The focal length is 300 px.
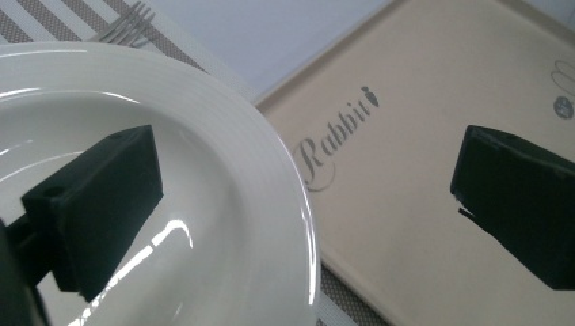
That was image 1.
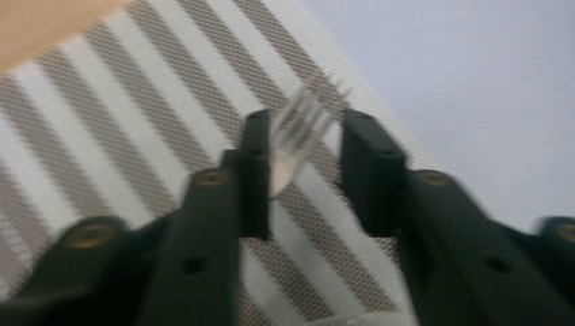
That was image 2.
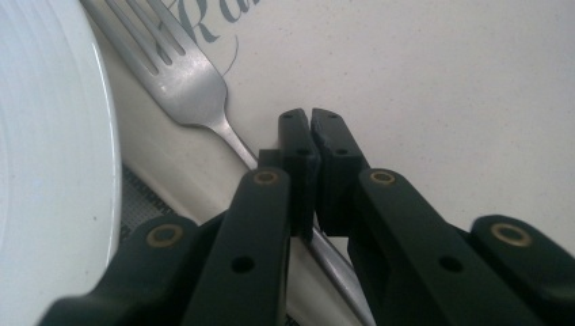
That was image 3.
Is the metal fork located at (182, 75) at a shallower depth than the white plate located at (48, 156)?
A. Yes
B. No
B.
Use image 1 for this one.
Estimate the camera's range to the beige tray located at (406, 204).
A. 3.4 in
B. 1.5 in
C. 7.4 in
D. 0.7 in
C.
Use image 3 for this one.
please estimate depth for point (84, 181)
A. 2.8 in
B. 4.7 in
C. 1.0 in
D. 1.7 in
A.
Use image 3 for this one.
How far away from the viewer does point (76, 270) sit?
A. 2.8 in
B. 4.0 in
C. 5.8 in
A.
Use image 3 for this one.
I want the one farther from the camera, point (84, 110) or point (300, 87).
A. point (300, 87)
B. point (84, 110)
A.
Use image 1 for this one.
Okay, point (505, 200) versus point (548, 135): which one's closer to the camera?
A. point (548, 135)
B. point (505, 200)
B.
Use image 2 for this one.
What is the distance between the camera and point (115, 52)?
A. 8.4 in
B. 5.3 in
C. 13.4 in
B.
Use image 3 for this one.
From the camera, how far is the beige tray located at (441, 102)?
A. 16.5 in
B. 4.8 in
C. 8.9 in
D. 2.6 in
B.
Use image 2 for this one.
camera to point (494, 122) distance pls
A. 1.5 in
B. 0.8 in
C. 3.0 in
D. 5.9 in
D.
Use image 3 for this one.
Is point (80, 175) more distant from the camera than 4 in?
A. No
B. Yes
A.
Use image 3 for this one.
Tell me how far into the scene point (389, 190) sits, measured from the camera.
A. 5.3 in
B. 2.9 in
B.
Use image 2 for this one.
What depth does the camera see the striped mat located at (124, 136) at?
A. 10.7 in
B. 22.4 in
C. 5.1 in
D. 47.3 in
C.
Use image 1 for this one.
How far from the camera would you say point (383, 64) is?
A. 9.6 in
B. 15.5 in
A.
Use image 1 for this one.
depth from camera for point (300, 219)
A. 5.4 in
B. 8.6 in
A.
